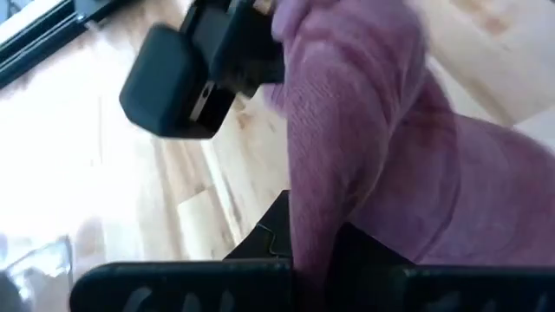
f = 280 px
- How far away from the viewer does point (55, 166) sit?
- 347 mm
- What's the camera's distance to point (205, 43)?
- 103 mm
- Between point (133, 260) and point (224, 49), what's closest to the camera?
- point (224, 49)
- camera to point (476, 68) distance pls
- 219 mm
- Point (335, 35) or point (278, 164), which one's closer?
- point (335, 35)
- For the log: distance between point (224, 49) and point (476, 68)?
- 214 mm
